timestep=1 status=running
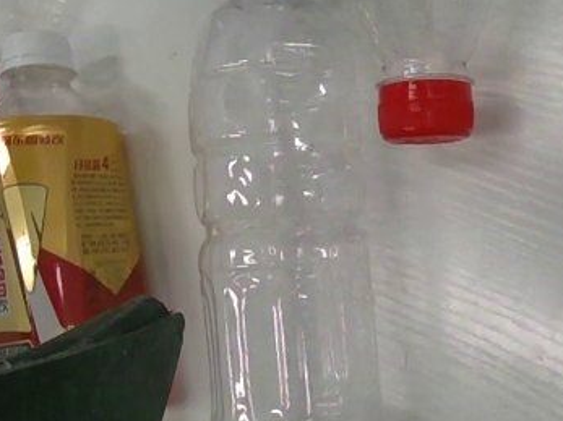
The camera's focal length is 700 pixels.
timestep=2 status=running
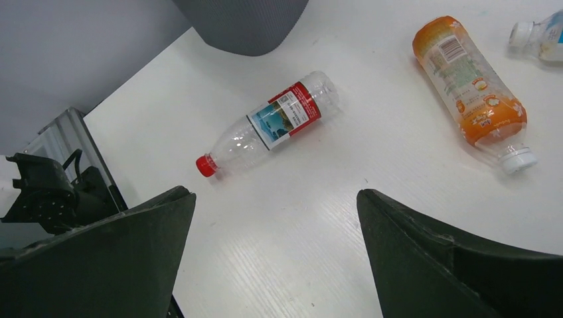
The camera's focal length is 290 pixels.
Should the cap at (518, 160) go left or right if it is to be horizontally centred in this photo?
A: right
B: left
B

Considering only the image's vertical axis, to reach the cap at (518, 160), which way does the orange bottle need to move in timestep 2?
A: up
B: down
B

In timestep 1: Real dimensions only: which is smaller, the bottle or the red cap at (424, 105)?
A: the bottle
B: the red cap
B

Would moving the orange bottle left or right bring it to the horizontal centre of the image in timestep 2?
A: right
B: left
B

